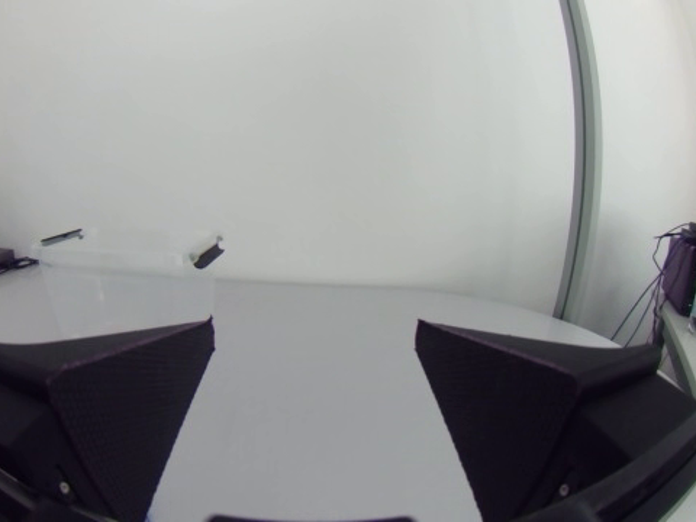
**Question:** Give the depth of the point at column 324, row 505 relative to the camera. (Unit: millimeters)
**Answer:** 228 millimeters

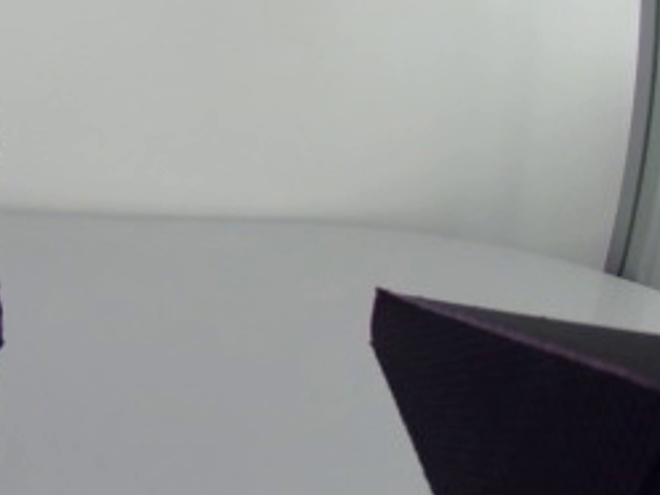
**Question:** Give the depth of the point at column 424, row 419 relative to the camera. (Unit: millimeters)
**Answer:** 93 millimeters

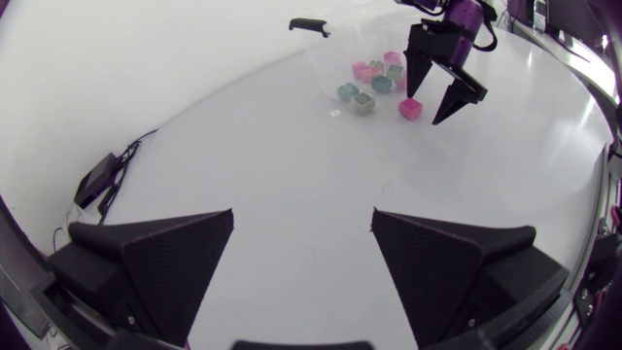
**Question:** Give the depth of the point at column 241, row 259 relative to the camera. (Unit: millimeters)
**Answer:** 268 millimeters

